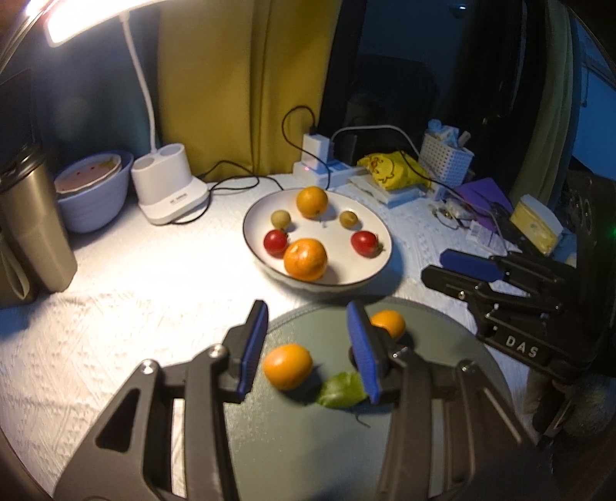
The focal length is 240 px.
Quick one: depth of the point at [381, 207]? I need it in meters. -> 0.383 m
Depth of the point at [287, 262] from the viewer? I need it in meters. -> 0.225 m
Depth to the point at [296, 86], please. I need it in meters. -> 0.309 m
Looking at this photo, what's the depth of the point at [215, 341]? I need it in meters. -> 0.183 m
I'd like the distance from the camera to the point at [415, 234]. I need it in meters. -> 0.343 m
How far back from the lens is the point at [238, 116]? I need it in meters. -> 0.313 m
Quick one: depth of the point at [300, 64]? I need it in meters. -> 0.278 m
